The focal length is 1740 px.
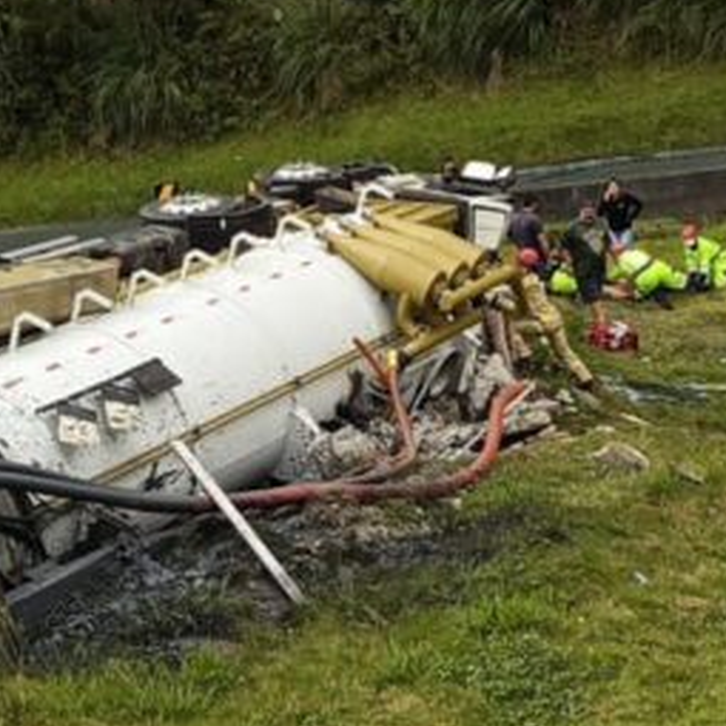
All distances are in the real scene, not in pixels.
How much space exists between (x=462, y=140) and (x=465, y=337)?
64.8ft

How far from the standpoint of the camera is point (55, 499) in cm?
941

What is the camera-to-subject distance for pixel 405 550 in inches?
388

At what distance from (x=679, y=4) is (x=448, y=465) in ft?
84.2

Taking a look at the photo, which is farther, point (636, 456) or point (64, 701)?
point (636, 456)

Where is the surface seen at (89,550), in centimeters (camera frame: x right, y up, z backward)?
(-149, -102, -951)

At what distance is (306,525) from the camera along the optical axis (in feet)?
33.1

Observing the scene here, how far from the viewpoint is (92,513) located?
957 centimetres

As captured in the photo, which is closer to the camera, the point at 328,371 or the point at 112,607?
the point at 112,607

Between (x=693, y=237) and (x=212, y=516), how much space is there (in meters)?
11.2

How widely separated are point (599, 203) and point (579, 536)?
41.6 feet

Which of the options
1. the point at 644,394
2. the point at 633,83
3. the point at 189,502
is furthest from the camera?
the point at 633,83

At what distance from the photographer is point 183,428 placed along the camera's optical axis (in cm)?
1065

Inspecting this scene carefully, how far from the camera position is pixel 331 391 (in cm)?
1222

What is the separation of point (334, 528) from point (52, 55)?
31688 mm

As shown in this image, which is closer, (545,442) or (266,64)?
(545,442)

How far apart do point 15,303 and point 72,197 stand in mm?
23581

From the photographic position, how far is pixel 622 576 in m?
9.46

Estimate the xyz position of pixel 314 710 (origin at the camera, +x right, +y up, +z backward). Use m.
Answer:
(-0.22, -1.58, -7.89)

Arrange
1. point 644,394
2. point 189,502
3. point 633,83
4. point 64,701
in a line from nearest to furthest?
point 64,701
point 189,502
point 644,394
point 633,83

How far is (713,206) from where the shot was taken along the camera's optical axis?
79.2 feet

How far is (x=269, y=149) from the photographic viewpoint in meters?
36.5

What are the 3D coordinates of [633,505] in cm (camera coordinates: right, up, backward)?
(165, -87, -1056)
